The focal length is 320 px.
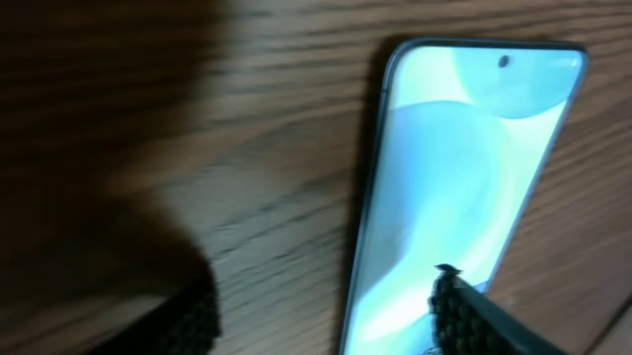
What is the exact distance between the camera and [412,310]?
134mm

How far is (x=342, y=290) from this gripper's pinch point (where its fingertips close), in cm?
3.2

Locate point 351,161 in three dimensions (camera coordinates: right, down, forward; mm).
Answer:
(10, -5, 96)

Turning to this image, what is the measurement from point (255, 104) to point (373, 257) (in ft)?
0.215

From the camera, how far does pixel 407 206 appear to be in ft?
0.339

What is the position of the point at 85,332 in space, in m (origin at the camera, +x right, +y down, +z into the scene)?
(-0.065, 0.044, 0.089)

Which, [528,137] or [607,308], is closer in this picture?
[528,137]

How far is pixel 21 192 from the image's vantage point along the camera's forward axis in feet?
0.221

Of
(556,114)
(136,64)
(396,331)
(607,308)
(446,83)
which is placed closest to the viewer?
(136,64)

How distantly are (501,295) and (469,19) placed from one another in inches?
6.18

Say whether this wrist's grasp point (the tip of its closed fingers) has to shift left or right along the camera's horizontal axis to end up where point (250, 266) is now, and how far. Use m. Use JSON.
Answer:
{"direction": "left", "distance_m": 0.020}

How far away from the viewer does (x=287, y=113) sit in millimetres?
82

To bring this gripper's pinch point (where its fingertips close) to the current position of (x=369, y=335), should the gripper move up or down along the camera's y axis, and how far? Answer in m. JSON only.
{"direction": "down", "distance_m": 0.032}

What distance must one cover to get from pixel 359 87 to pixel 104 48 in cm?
5.8

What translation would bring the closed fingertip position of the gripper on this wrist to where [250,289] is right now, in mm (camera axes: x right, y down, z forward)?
(-21, 3, 10)

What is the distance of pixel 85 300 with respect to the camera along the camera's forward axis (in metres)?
0.084

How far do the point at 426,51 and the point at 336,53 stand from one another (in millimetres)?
22

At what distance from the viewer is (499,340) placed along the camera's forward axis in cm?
6.5

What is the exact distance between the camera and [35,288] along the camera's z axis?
78mm

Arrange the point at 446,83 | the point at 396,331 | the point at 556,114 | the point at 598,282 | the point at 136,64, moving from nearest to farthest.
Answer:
1. the point at 136,64
2. the point at 446,83
3. the point at 556,114
4. the point at 396,331
5. the point at 598,282

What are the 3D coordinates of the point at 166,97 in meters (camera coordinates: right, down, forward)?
(-0.033, -0.018, 0.070)

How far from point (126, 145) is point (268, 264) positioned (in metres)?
0.055

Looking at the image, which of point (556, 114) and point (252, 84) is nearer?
point (252, 84)

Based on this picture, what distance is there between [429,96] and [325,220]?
48 millimetres

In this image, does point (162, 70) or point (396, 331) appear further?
point (396, 331)

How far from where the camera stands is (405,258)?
11.6 cm

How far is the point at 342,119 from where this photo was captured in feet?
0.292
